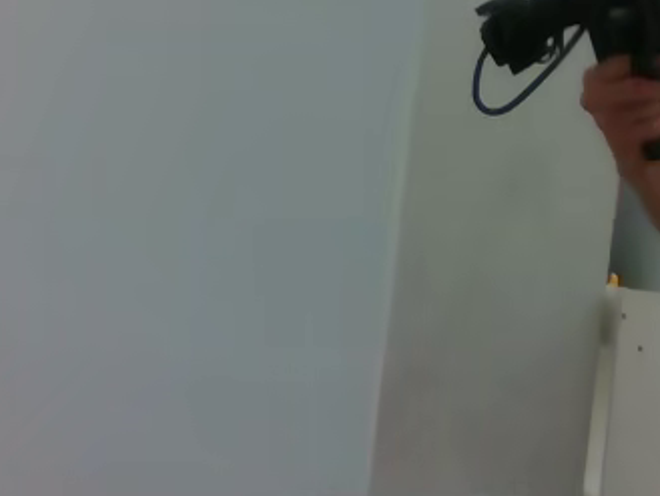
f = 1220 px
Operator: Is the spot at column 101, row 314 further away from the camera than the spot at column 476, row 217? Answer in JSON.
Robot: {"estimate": false}
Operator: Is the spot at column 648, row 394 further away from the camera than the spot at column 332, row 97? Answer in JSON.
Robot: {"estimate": true}
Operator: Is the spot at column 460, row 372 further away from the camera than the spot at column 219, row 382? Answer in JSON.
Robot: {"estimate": true}
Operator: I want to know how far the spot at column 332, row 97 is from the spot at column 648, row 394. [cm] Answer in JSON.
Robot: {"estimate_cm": 114.5}
